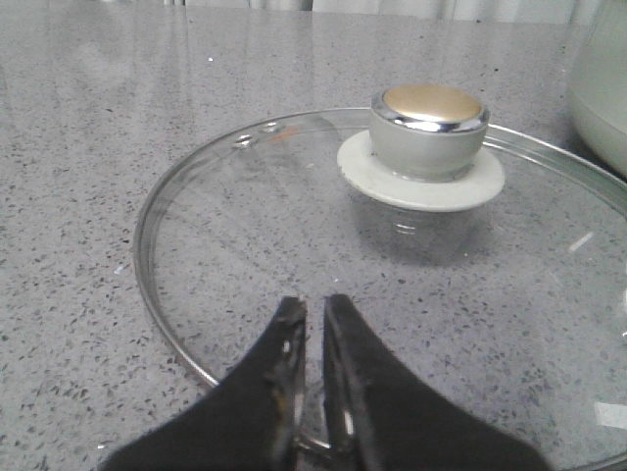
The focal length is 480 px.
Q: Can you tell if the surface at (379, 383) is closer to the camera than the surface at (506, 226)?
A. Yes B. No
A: A.
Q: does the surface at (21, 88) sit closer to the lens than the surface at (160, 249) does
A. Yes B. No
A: B.
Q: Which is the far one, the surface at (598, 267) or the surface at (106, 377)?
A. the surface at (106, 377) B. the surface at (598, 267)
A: B.
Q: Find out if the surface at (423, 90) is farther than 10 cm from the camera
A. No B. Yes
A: B.
